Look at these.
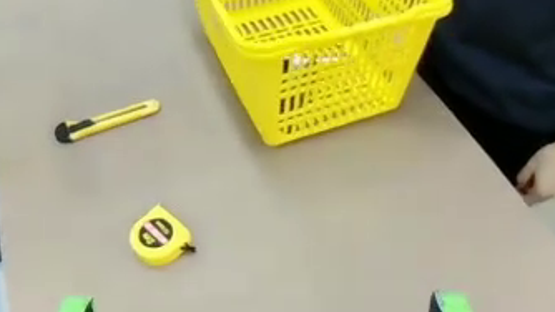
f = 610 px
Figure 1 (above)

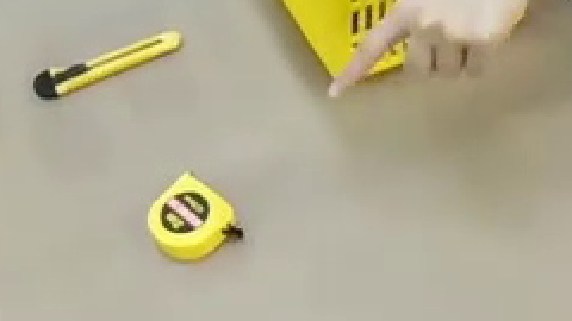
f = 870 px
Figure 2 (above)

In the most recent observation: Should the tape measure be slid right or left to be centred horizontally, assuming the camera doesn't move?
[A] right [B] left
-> A
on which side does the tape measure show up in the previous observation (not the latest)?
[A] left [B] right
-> A
